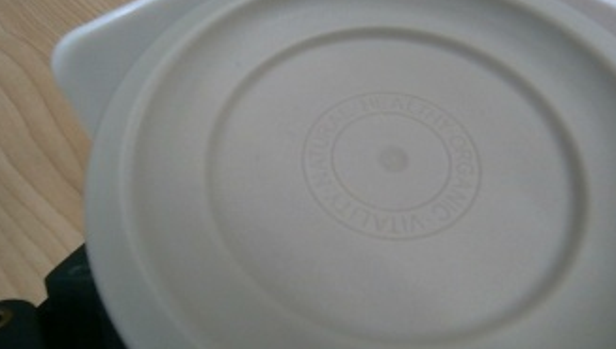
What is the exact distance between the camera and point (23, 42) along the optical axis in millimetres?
248

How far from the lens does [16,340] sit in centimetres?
5.6

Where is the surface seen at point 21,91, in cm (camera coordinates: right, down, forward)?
(-15.3, -4.4, 22.7)

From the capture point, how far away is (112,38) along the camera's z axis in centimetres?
11.4

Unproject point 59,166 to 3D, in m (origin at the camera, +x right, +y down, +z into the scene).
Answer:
(-0.118, -0.003, 0.199)

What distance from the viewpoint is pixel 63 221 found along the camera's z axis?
0.183 meters

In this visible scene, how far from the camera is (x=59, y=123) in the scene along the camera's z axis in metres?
0.213

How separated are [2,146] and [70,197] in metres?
0.051

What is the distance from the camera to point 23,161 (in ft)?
0.661

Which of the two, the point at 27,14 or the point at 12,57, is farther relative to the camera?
the point at 27,14

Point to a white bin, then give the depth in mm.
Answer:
(93,48), 111 mm

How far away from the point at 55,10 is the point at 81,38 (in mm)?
197

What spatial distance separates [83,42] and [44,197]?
0.365 feet

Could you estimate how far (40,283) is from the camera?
16.8 centimetres

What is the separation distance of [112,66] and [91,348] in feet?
0.259

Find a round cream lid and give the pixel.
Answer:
[400, 193]

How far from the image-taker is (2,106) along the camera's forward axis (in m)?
0.221

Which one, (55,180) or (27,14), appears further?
(27,14)

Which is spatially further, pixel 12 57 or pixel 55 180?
pixel 12 57
